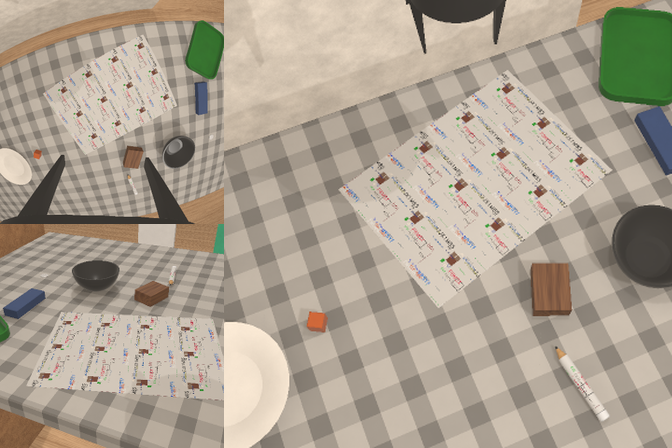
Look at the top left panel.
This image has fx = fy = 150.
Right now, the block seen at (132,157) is 31.2 centimetres from the gripper tips.
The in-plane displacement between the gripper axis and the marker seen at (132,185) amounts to 8.7 centimetres to the right and 28.0 centimetres down.
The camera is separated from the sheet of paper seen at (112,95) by 37.7 centimetres.
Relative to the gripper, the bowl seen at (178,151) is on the right.
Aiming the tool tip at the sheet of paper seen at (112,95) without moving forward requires 1.4 centimetres to the right and 0.6 centimetres up.
